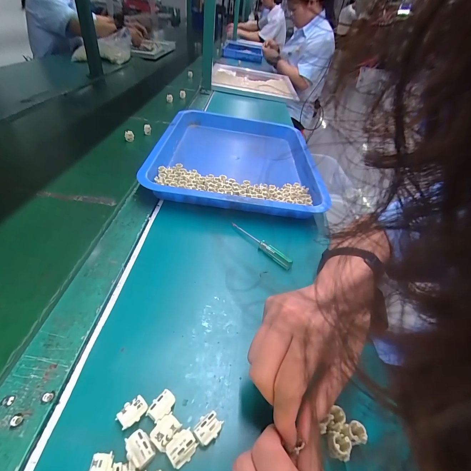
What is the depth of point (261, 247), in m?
0.385
